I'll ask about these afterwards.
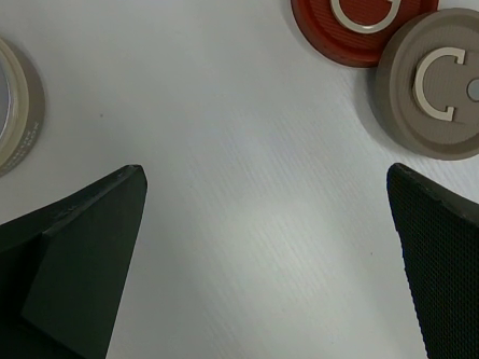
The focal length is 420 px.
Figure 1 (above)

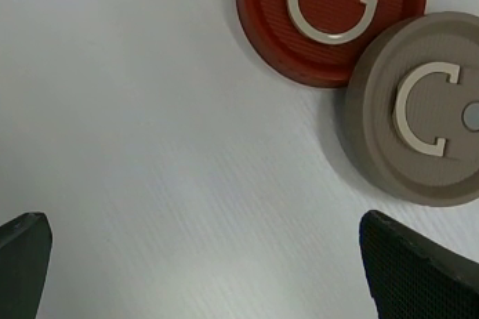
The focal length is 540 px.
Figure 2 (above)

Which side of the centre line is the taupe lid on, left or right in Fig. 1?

Right

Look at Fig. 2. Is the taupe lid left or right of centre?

Right

